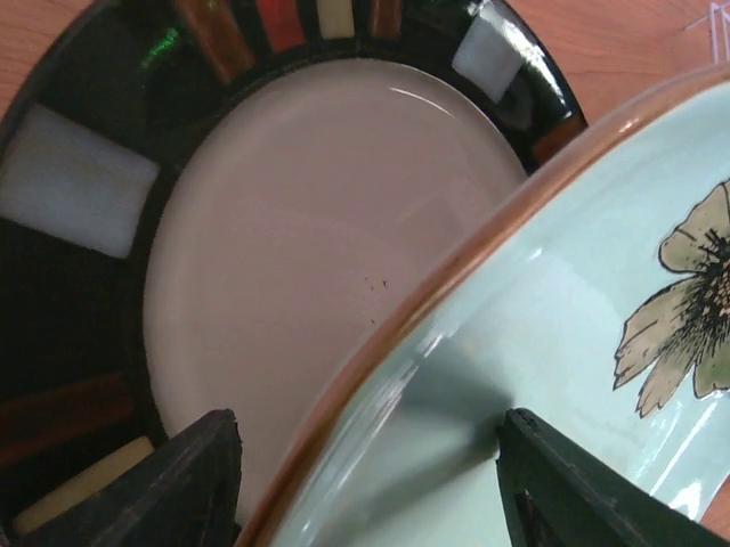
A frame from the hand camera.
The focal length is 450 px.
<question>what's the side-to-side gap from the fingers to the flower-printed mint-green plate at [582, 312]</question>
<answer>Roughly 4.7 centimeters to the right for the flower-printed mint-green plate at [582, 312].</answer>
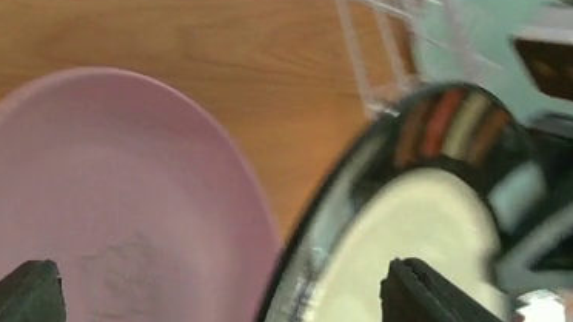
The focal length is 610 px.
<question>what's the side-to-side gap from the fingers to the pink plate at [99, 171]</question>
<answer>Roughly 5.9 centimeters to the left for the pink plate at [99, 171].</answer>
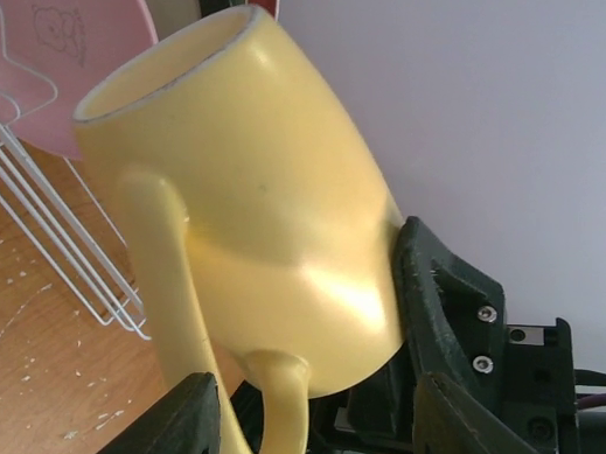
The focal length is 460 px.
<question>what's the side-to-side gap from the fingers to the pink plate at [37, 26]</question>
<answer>Roughly 20.9 centimeters to the left for the pink plate at [37, 26].</answer>
